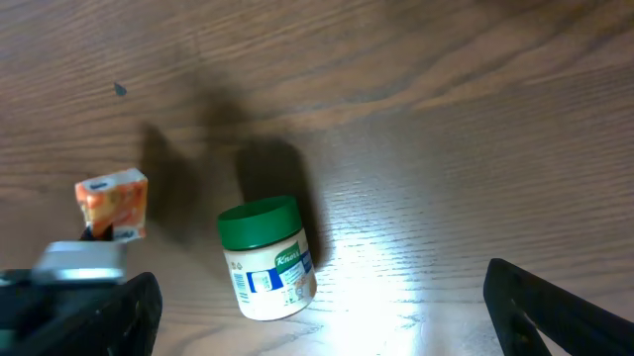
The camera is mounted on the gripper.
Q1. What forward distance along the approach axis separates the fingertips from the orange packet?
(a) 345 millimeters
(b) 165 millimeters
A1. b

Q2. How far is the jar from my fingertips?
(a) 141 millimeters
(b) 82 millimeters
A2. a

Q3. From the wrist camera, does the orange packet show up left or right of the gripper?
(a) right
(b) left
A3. b

